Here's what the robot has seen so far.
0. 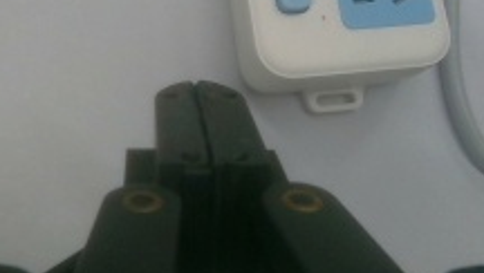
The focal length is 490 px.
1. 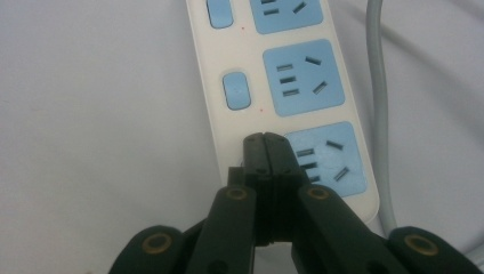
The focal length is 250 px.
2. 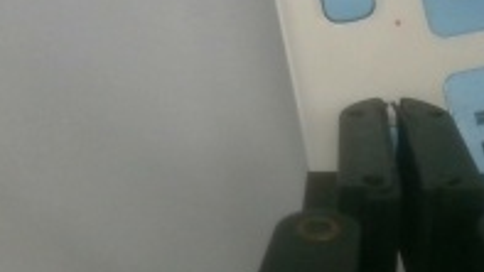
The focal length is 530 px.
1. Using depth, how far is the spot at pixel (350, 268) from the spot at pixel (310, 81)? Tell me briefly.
I'd say 5.7 centimetres.
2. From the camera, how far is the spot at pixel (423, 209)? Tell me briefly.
It's about 7.3 centimetres away.
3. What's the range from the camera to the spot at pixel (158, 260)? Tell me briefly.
Roughly 14.5 centimetres.
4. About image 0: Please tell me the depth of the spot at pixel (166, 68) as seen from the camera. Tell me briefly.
Estimated at 18.8 centimetres.
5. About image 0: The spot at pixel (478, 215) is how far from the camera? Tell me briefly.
Maybe 20.7 centimetres.
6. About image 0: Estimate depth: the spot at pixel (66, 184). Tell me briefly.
Close to 17.4 centimetres.
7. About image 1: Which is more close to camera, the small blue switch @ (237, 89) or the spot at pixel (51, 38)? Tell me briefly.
Should be the small blue switch @ (237, 89).
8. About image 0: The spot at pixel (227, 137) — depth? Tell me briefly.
9.0 centimetres from the camera.
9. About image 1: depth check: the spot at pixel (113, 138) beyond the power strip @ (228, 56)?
Yes.
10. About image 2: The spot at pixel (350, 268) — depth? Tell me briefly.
Roughly 6.3 centimetres.
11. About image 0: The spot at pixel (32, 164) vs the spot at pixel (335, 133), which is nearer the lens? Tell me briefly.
Should be the spot at pixel (32, 164).
